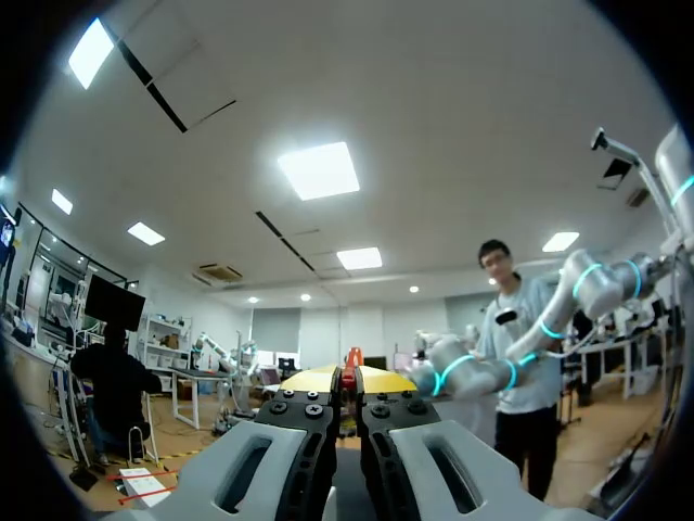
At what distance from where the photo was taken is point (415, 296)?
5062mm

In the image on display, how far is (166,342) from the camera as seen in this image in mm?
3213

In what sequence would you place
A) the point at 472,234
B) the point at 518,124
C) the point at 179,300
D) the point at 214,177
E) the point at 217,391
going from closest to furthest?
the point at 518,124, the point at 214,177, the point at 472,234, the point at 179,300, the point at 217,391

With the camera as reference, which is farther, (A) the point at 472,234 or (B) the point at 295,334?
(B) the point at 295,334

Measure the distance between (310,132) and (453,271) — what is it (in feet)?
11.143

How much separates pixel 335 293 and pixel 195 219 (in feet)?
10.115

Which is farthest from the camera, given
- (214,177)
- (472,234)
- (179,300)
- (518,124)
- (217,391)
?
(217,391)

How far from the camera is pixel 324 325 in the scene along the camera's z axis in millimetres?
5345

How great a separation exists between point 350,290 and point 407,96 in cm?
375.9

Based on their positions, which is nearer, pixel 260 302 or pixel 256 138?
pixel 256 138

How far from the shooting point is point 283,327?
18.082ft

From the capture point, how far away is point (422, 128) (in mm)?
1494

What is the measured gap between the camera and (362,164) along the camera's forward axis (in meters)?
1.867

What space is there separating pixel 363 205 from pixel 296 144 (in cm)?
101.4

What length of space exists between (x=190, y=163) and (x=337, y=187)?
1.454 meters

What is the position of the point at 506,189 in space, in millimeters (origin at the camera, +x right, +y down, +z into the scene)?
(1725, -885, 2031)

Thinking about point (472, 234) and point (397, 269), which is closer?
point (472, 234)

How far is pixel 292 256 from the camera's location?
11.217ft

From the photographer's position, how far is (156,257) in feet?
10.210

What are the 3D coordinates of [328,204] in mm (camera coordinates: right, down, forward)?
(-256, -677, 2357)

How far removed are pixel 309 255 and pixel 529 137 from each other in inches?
126.11

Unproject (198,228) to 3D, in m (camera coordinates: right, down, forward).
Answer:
(-2.034, -0.534, 2.530)

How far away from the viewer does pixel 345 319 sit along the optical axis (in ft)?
17.561
